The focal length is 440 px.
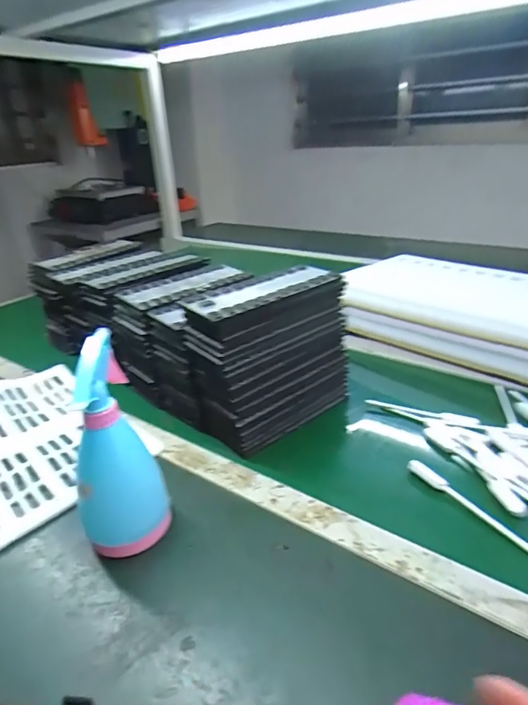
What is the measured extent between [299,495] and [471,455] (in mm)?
212

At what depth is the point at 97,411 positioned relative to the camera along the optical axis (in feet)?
1.254

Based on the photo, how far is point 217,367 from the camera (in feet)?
1.614

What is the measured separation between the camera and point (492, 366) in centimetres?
67.6

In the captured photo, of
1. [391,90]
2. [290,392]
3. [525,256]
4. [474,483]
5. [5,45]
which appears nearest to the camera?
[474,483]

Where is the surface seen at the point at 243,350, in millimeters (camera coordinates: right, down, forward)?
(-24, -2, 499)

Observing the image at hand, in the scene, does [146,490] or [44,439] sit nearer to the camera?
[146,490]

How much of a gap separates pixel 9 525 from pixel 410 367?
0.594m

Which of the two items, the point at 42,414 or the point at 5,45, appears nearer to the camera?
the point at 42,414

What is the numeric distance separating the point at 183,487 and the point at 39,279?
50.0 cm

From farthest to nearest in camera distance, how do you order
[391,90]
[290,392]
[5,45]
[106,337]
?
[391,90] → [5,45] → [290,392] → [106,337]

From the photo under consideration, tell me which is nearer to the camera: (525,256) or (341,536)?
(341,536)

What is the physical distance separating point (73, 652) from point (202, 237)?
1406 mm

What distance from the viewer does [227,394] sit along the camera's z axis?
50.8cm

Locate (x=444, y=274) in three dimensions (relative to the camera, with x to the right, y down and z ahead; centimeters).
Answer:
(36.3, -15.8, 88.2)

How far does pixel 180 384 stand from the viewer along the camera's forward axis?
0.587 meters

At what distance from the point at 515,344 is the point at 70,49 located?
4.219 ft

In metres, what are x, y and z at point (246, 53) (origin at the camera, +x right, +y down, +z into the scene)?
(-0.066, -1.143, 1.679)

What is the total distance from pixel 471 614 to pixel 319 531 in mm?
144

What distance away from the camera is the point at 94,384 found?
0.376 m

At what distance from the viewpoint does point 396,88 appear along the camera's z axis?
2095 millimetres

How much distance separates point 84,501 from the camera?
1.320ft

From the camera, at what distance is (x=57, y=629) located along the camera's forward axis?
365mm
